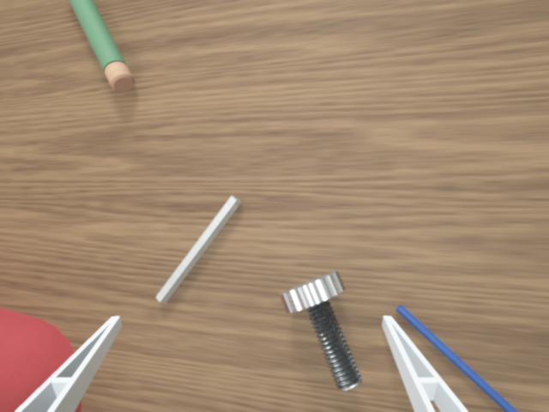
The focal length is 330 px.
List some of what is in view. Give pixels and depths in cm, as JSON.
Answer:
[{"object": "marker", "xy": [103, 45], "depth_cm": 16.5}, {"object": "bolt", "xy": [326, 325], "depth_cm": 11.8}]

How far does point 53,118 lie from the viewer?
0.598 ft

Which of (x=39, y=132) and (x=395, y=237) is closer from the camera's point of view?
(x=395, y=237)

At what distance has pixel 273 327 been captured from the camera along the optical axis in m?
0.138

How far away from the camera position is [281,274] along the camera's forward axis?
5.51 inches

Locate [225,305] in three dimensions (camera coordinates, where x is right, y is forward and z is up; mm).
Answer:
(-22, 145, -44)

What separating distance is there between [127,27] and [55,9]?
54 mm

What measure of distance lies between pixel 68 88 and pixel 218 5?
0.095 metres

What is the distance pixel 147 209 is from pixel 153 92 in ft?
0.196

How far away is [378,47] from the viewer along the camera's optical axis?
14.0cm

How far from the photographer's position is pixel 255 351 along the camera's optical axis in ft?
0.456

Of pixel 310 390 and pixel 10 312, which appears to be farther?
pixel 10 312

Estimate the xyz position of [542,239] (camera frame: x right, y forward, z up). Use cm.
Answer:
(9.6, 11.7, -1.2)

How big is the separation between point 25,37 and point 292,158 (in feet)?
0.597

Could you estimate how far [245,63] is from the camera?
15.6cm

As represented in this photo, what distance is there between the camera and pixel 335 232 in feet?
0.446

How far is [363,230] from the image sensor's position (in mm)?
133

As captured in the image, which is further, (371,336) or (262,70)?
(262,70)
